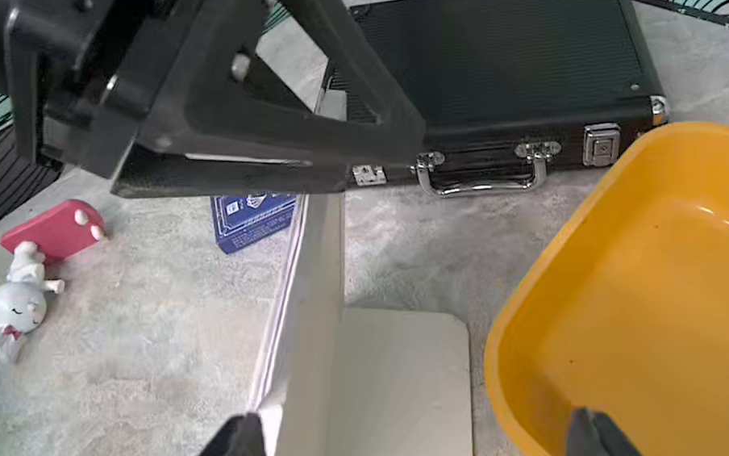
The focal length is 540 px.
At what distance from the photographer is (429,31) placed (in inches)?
20.36

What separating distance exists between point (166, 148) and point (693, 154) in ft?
1.210

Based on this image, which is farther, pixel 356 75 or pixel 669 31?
pixel 669 31

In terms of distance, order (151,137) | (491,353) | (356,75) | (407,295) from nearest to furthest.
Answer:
(151,137)
(356,75)
(491,353)
(407,295)

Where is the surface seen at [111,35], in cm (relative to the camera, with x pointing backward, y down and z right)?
(-12.0, -4.0, -5.6)

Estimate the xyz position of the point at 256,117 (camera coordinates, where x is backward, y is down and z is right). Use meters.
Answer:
(-0.135, -0.026, -0.026)

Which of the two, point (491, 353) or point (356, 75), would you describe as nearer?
point (356, 75)

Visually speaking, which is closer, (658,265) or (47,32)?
(47,32)

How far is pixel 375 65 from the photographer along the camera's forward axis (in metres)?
0.162

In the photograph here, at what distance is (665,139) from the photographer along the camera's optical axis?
0.369 metres

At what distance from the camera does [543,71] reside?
0.445m

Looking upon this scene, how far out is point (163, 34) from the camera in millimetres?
118

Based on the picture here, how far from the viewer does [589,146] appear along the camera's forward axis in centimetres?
42.1

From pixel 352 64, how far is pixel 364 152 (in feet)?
0.081

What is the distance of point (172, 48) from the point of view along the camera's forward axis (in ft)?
0.391

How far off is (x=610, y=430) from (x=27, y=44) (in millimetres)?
124

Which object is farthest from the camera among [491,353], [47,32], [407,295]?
[407,295]

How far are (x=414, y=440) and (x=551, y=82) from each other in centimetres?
27.6

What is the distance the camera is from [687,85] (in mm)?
478

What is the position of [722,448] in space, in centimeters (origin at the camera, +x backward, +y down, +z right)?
(-31.7, 11.5, 20.5)

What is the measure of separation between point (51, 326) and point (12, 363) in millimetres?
35

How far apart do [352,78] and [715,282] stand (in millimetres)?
328

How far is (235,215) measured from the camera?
1.615ft
